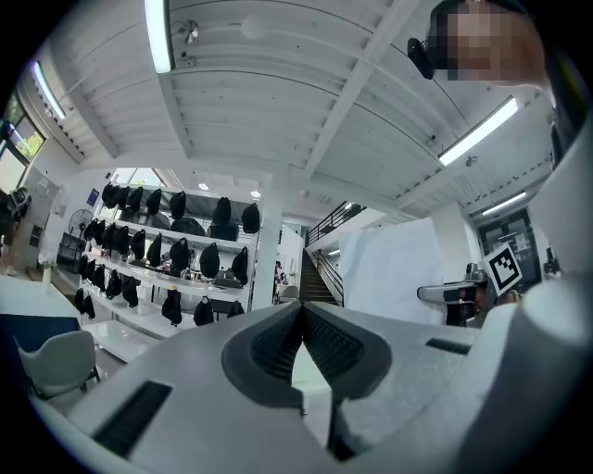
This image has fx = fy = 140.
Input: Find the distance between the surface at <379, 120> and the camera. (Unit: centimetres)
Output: 119.6 centimetres
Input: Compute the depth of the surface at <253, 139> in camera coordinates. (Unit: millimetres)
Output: 1613 millimetres
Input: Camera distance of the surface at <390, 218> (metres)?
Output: 3.324 metres
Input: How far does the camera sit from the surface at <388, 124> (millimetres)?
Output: 1208 millimetres
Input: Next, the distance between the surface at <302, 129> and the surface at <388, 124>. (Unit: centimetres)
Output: 103.5 centimetres
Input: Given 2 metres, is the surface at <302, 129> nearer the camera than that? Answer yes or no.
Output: yes
